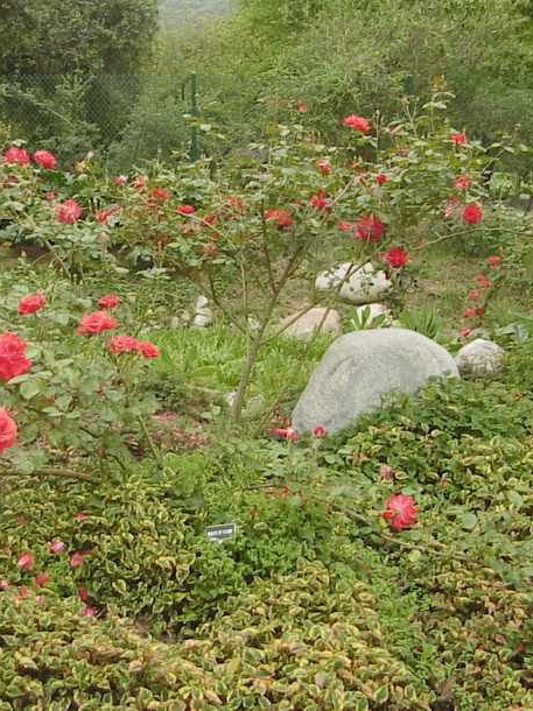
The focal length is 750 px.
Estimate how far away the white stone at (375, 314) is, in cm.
455.9
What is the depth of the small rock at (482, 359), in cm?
399.4
